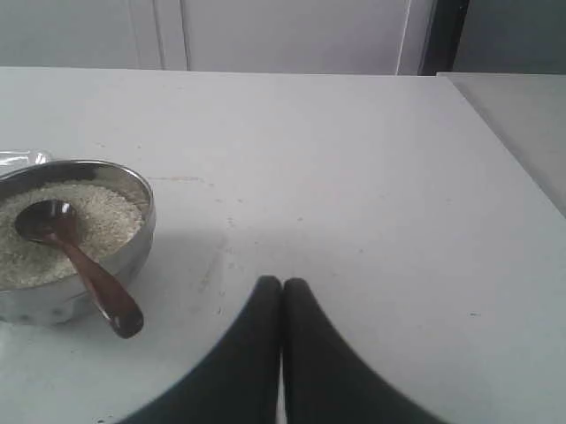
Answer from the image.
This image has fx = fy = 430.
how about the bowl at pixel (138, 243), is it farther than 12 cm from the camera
Yep.
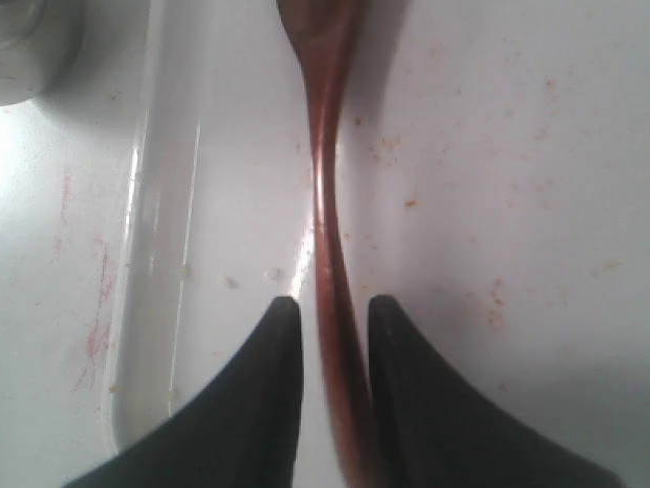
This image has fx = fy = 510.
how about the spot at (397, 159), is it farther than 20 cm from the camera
Nope.
